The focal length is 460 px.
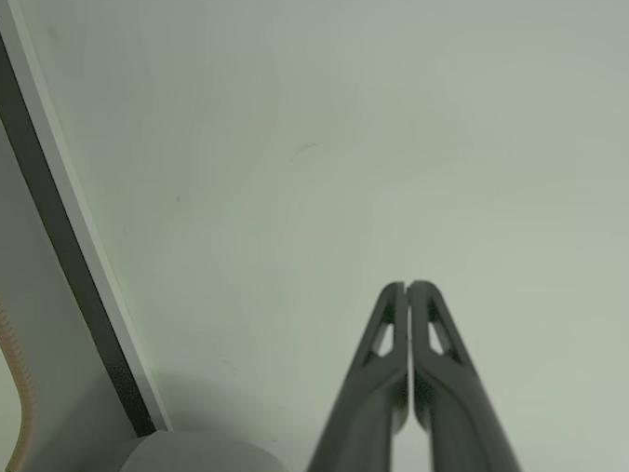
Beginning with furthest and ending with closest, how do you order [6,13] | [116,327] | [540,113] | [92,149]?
[116,327], [92,149], [6,13], [540,113]

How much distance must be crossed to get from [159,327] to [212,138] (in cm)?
33.6

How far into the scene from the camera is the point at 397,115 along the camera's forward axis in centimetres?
53.3

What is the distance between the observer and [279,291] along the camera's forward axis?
0.686 metres

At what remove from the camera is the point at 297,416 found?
81.3cm

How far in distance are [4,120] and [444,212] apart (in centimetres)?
55.8

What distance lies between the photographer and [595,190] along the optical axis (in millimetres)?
523

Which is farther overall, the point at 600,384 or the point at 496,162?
the point at 600,384

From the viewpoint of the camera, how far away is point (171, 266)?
27.50 inches

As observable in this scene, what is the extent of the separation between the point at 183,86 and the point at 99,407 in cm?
55.2

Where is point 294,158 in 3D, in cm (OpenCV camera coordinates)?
(-2.2, -9.5, 58.3)

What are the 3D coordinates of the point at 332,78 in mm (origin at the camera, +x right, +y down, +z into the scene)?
(22, -178, 530)

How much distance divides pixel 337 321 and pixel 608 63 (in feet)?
1.613

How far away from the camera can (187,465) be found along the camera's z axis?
667 mm

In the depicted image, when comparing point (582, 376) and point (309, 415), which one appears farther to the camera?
point (309, 415)

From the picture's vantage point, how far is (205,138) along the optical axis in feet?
1.947

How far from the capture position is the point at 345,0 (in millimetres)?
489

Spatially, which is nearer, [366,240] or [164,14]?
[164,14]

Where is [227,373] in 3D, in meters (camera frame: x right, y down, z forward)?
(-0.143, 0.232, 0.788)

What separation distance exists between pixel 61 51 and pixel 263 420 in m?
0.629

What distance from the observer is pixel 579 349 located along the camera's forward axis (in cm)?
63.8

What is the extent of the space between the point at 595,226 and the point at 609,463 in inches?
20.16

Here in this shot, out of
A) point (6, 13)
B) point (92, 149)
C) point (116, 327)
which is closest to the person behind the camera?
point (6, 13)
